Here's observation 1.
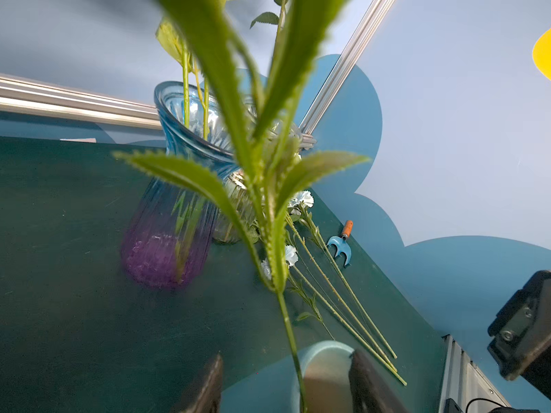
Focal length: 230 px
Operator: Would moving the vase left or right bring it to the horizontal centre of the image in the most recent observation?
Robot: right
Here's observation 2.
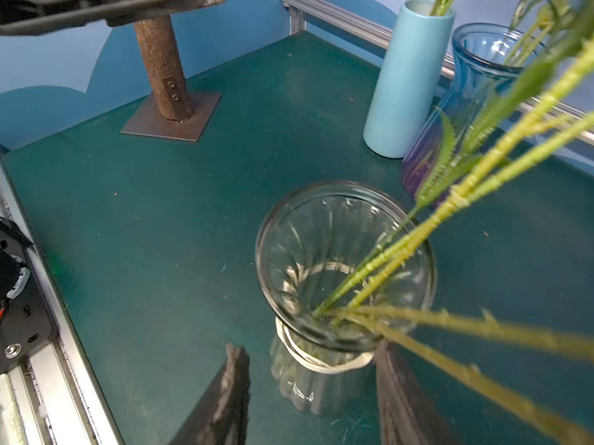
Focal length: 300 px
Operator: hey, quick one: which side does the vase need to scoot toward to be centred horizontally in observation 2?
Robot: left
